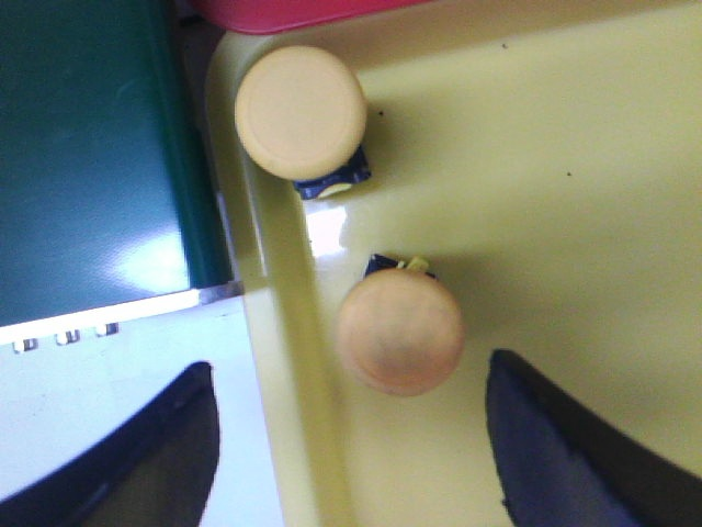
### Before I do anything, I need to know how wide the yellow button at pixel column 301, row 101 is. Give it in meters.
0.038 m

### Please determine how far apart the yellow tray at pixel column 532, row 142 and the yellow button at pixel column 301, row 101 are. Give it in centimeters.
11.3 cm

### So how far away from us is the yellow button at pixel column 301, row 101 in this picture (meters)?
0.155 m

